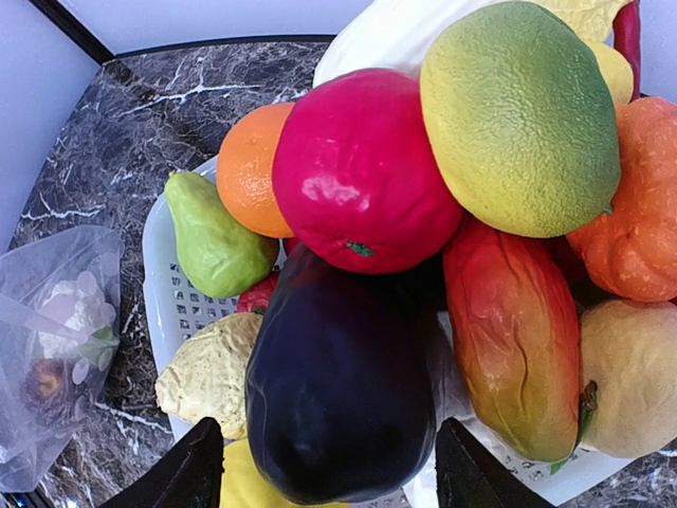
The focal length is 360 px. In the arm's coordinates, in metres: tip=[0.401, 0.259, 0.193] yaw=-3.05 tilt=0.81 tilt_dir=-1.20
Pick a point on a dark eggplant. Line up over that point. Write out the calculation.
Dark eggplant: pixel (342, 425)
Going straight down, the gripper lands at: (336, 434)
Offset right in the picture ~ 0.002 m
Offset up in the picture ~ 0.002 m
Picture right, in the arm's axes = (cos(yaw), sin(yaw)) = (cos(-3.05), sin(-3.05)) = (-0.996, -0.091)
Picture up, in the arm's axes = (-sin(yaw), cos(yaw)) = (0.091, -0.996)
Move = offset right * picture right + offset up * picture up = 0.002 * (-0.996, -0.091) + 0.002 * (0.091, -0.996) = (-0.002, -0.002) m
Goal = tip + move = (0.401, 0.259) + (-0.002, -0.002) = (0.399, 0.257) m
Distance to move = sqrt((-0.002)**2 + (-0.002)**2) = 0.003 m
Lined up before moving (within 0.02 m)? 0.003 < 0.02, so yes
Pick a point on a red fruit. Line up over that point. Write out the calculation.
Red fruit: pixel (363, 195)
Going straight down, the gripper lands at: (336, 434)
Offset right in the picture ~ 0.012 m
Offset up in the picture ~ 0.070 m
Picture right, in the arm's axes = (cos(yaw), sin(yaw)) = (cos(-3.05), sin(-3.05)) = (-0.996, -0.091)
Picture up, in the arm's axes = (-sin(yaw), cos(yaw)) = (0.091, -0.996)
Move = offset right * picture right + offset up * picture up = 0.012 * (-0.996, -0.091) + 0.070 * (0.091, -0.996) = (-0.006, -0.071) m
Goal = tip + move = (0.401, 0.259) + (-0.006, -0.071) = (0.395, 0.188) m
Distance to move = sqrt((-0.006)**2 + (-0.071)**2) = 0.071 m
Lined up before moving (within 0.02 m)? 0.071 >= 0.02, so no
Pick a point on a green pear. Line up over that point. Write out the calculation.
Green pear: pixel (224, 258)
Going straight down, the gripper lands at: (336, 434)
Offset right in the picture ~ -0.084 m
Offset up in the picture ~ 0.083 m
Picture right, in the arm's axes = (cos(yaw), sin(yaw)) = (cos(-3.05), sin(-3.05)) = (-0.996, -0.091)
Picture up, in the arm's axes = (-sin(yaw), cos(yaw)) = (0.091, -0.996)
Move = offset right * picture right + offset up * picture up = -0.084 * (-0.996, -0.091) + 0.083 * (0.091, -0.996) = (0.091, -0.075) m
Goal = tip + move = (0.401, 0.259) + (0.091, -0.075) = (0.492, 0.184) m
Distance to move = sqrt(0.091**2 + (-0.075)**2) = 0.118 m
Lined up before moving (within 0.02 m)? 0.118 >= 0.02, so no
